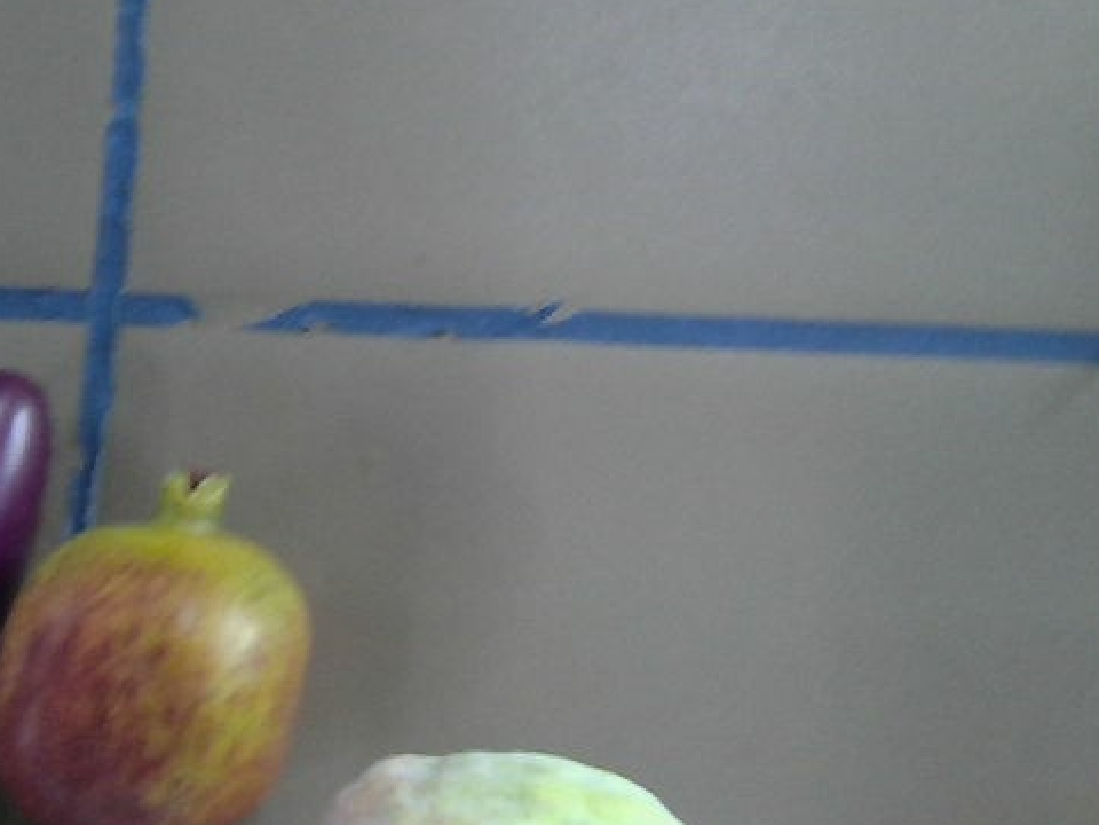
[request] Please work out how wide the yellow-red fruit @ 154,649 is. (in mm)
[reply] 77 mm
